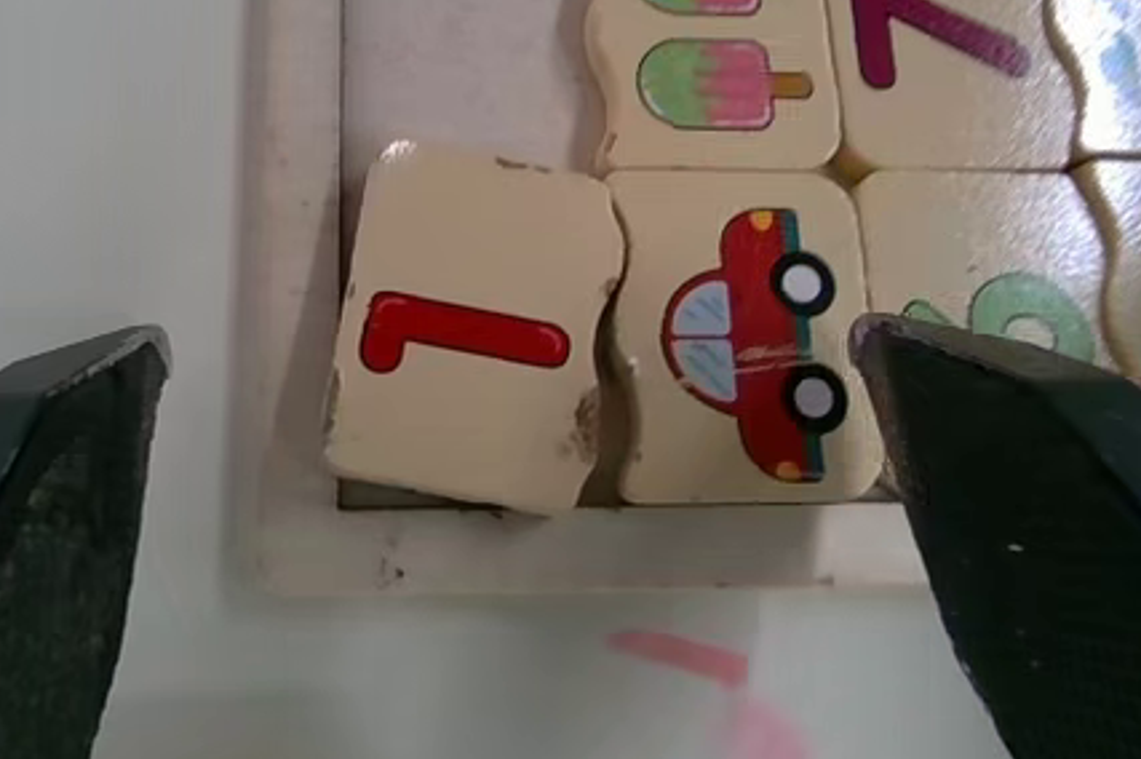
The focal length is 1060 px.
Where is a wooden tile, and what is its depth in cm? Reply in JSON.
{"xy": [484, 260], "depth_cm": 10.9}
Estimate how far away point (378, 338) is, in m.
0.105
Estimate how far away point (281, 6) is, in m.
0.119
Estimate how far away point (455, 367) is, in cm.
10.5
